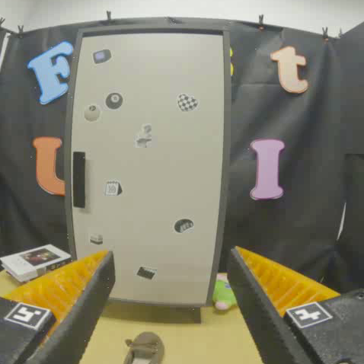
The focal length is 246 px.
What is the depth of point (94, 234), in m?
0.556
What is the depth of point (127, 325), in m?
0.571
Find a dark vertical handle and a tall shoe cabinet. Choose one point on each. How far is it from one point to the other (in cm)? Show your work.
Dark vertical handle: pixel (80, 178), depth ~ 55.8 cm
Tall shoe cabinet: pixel (150, 169), depth ~ 54.6 cm
Gap across the image ~ 17.1 cm
Depth gap = 55.8 - 54.6 = 1.2 cm
Straight-line distance = sqrt(gap across the image**2 + depth gap**2) = sqrt(17.1**2 + 1.2**2) = 17.1 cm
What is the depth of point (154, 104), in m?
0.550
